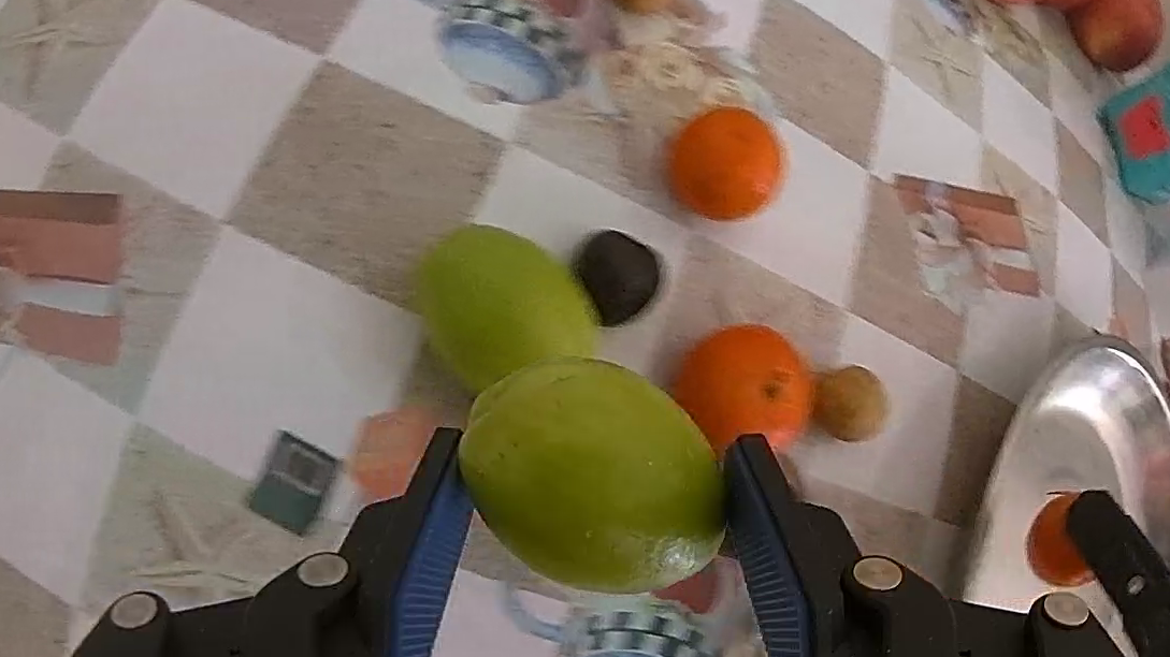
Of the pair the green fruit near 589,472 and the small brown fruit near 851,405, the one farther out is the small brown fruit.
